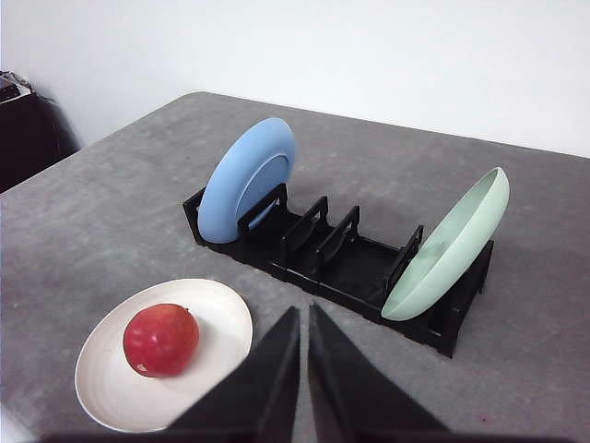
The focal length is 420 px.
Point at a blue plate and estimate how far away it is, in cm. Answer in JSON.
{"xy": [259, 161], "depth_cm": 52.8}
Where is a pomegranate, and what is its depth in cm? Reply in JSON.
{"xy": [160, 337], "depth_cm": 43.5}
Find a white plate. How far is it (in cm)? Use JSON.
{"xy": [127, 401], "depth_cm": 45.4}
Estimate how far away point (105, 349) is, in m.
0.51
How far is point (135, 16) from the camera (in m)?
1.09
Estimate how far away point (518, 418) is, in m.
0.41
